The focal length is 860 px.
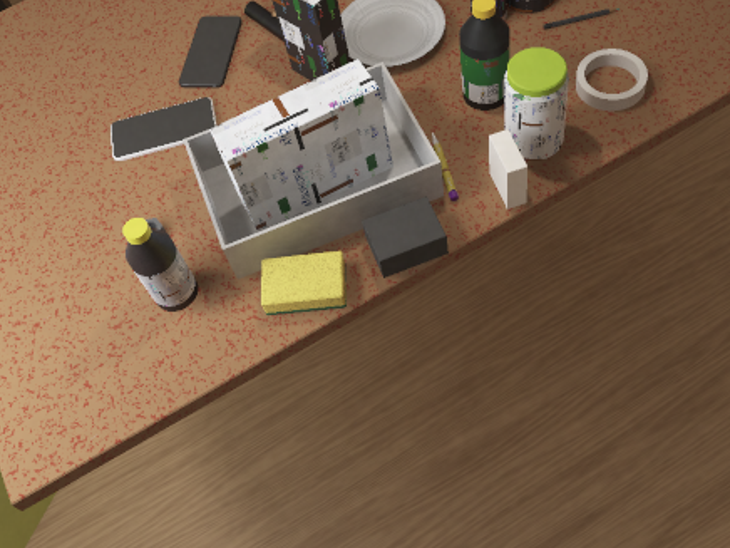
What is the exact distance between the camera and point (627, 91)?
1190mm

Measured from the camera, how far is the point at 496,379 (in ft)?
6.630

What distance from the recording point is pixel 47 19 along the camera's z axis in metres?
1.471

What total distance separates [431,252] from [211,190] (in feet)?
1.112

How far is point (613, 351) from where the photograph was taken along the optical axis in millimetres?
2017

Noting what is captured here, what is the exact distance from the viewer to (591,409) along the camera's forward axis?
1954 millimetres

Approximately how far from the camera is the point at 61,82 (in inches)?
54.56

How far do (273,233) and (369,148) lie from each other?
176 millimetres

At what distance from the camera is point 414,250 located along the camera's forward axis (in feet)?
3.574

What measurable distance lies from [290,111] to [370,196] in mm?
150

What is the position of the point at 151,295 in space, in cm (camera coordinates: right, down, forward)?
(-27.6, 2.8, 111.6)

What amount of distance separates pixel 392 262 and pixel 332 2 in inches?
14.56

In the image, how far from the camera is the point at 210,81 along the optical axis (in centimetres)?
133.1

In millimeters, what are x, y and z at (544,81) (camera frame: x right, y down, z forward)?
(223, -239, 1064)
